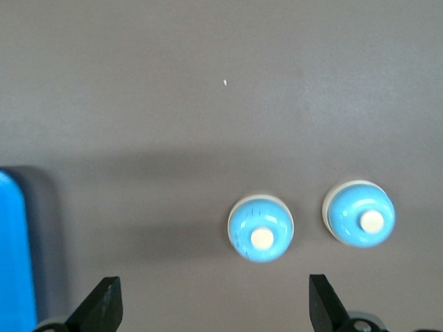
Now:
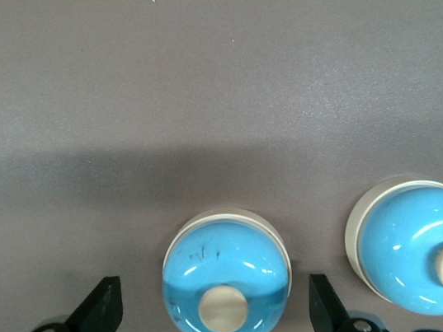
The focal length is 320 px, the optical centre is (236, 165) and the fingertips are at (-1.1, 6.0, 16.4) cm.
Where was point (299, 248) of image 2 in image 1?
[298, 215]
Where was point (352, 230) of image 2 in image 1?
[325, 207]
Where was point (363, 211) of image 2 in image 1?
[331, 197]
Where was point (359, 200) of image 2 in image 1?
[329, 191]
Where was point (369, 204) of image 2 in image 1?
[334, 193]
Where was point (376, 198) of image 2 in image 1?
[337, 189]
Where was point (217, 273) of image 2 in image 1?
[259, 223]
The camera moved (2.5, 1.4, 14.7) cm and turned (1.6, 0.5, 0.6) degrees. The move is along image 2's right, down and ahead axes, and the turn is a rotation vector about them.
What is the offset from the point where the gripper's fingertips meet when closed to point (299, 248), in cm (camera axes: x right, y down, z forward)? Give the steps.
Match in image 1: (298, 215)
Lens distortion: small
Corrected for the turn = (298, 215) rotated by (-1.6, -0.5, -0.6) degrees = (296, 223)
Parallax in y = 223 - 248 = -25 px
Pixels from centre = 223 - 165 = 58 px
Depth = (focal length * move down - pixels from centre * move ahead) / parallax = (320 * 1.4 - 58 * 14.7) / (-25) = (448 - 852.6) / (-25) = -404.6 / (-25) = 16.2 cm
Right of the camera = (x - centre x) * depth / focal length = (299 - 236) * 16.2 / 320 = 3.2 cm
Down from the camera = (y - centre y) * depth / focal length = (248 - 165) * 16.2 / 320 = 4.2 cm
From the fingertips = (right, down, depth) - fingertips = (3.2, 4.2, 16.2) - (-1.1, 6.0, 16.4) = (4.3, -1.8, -0.2) cm
Would the fingertips close on that exact spot? maybe
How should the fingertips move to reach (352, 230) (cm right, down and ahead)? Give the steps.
Match in image 1: (325, 207)
Lens distortion: small
Corrected for the turn = (325, 207) rotated by (-1.6, -0.5, -0.6) degrees = (323, 215)
Parallax in x = 323 - 352 = -29 px
Pixels from centre = 323 - 236 = 87 px
Depth = (focal length * move right - pixels from centre * move ahead) / parallax = (320 * 2.5 - 87 * 14.7) / (-29) = (800 - 1278.9) / (-29) = -478.9 / (-29) = 16.5 cm
Right of the camera = (x - centre x) * depth / focal length = (352 - 236) * 16.5 / 320 = 6.0 cm
Down from the camera = (y - centre y) * depth / focal length = (230 - 165) * 16.5 / 320 = 3.4 cm
From the fingertips = (right, down, depth) - fingertips = (6.0, 3.4, 16.5) - (-1.1, 6.0, 16.4) = (7.1, -2.6, 0.1) cm
Would the fingertips close on that exact spot? no
